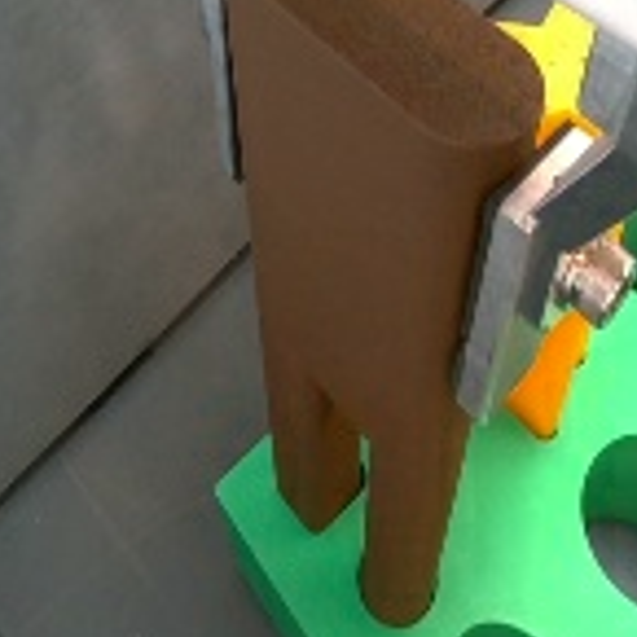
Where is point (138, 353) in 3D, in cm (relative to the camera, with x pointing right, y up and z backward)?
(-8.8, -1.3, -33.5)

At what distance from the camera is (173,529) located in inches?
11.65

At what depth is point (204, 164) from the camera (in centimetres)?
35.5

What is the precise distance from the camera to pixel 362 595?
22.0 cm

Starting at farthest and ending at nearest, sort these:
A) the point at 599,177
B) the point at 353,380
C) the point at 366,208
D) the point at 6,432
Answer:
the point at 6,432, the point at 353,380, the point at 366,208, the point at 599,177

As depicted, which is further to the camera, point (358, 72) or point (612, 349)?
point (612, 349)

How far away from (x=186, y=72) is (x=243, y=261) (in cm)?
7.7

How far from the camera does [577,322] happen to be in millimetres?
213

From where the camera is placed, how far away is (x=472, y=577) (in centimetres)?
22.4

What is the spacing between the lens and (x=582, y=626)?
213 millimetres

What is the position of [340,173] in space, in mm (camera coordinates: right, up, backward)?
(4, 21, -138)

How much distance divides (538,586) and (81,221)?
23.3cm

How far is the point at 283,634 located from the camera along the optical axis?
0.843 feet

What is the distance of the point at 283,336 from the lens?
19.4 cm

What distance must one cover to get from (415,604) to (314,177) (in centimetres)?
11.1

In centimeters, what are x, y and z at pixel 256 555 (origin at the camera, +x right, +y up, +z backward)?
(-2.1, -6.1, -23.4)

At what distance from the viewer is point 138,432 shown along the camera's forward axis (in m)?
0.322

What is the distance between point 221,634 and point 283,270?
0.471 feet

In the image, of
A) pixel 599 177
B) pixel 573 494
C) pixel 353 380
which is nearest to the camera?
pixel 599 177

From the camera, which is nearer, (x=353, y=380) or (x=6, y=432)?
(x=353, y=380)

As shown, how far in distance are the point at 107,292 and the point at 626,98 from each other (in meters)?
0.274

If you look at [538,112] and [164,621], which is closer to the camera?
[538,112]

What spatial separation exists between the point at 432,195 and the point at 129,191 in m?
0.246
